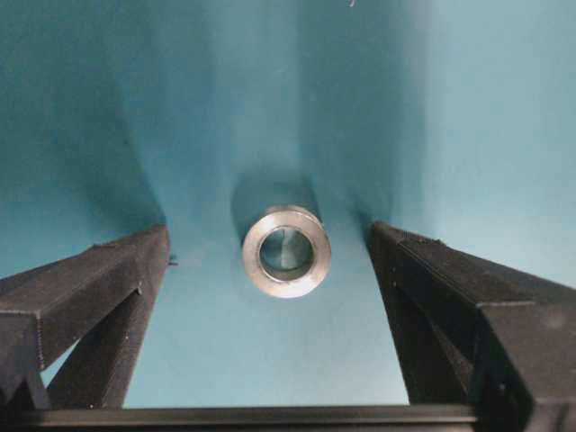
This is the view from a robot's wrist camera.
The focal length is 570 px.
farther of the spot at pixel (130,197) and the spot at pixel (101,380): spot at pixel (130,197)
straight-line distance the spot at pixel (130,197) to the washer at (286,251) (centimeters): 5
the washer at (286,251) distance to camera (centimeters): 17
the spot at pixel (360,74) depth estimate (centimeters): 16
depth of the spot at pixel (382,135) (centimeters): 16
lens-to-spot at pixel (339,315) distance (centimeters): 17
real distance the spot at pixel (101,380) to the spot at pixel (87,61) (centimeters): 9
